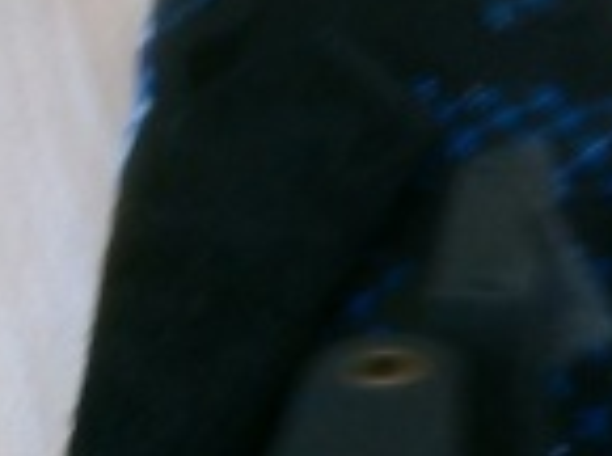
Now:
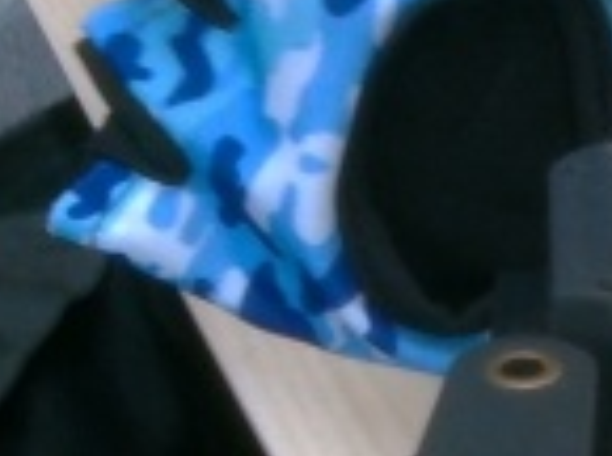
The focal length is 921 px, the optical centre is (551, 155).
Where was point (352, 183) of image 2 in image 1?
moved
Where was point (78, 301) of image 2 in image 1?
out of view
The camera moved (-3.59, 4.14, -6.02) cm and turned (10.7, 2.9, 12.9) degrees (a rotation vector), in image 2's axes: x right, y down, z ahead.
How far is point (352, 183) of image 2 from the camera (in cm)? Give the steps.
Same point in image 1: it moved, so can't triangulate
Depth by eye ≈ 12.3 cm
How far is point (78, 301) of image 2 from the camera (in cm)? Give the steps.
Same point in image 1: out of view, so can't triangulate
Depth by eye ≈ 30.7 cm
